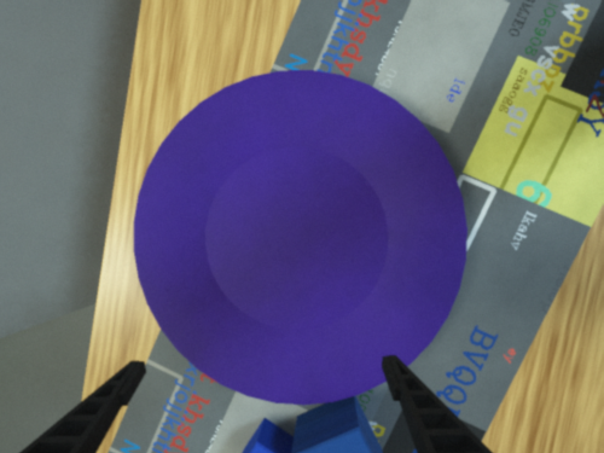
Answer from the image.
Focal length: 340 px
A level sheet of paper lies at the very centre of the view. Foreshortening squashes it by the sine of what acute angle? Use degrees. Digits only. 86
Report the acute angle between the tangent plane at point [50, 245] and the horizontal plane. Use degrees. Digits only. 90
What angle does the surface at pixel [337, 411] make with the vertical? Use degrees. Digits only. 0
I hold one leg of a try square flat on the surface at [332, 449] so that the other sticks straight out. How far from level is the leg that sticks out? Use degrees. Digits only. 90
